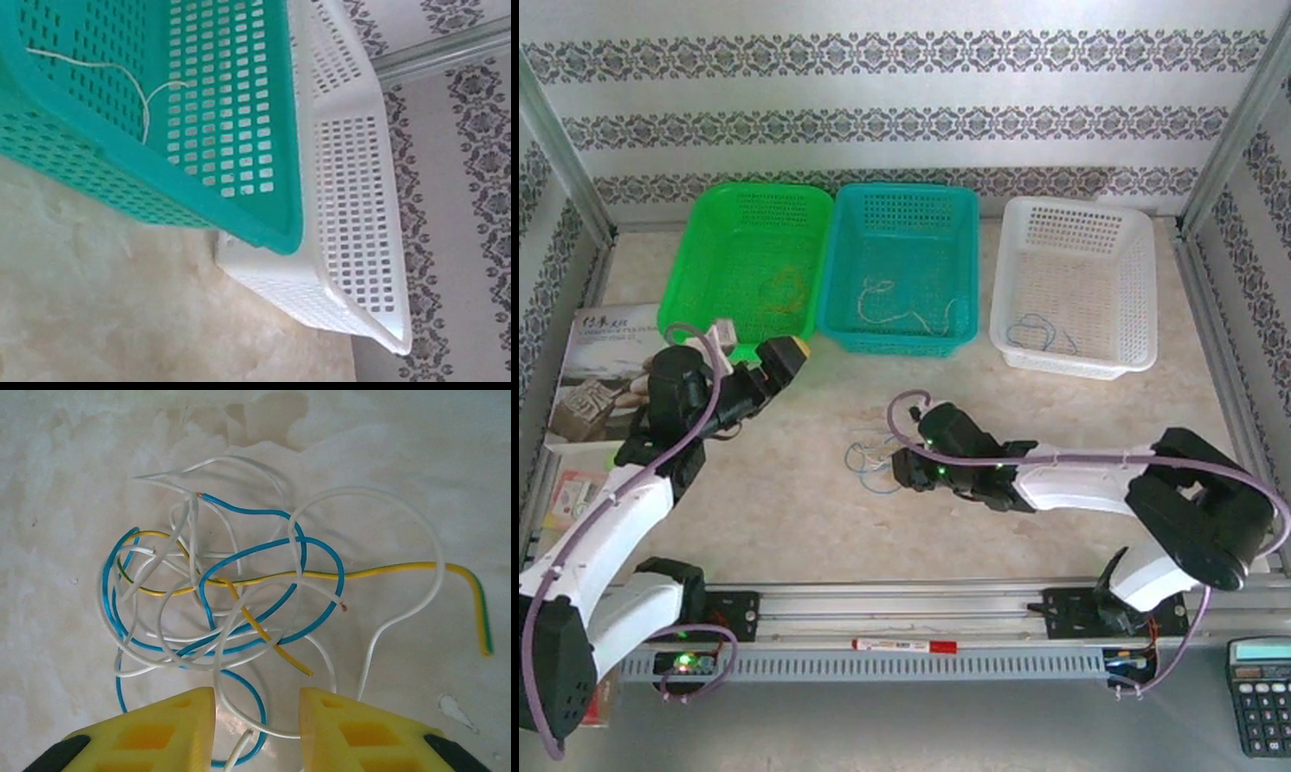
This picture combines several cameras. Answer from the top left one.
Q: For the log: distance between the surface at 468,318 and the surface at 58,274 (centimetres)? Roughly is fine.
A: 62
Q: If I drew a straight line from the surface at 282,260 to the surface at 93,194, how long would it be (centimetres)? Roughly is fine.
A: 16
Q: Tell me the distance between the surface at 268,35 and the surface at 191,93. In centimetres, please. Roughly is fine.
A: 7
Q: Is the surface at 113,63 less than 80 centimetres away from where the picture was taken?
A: yes
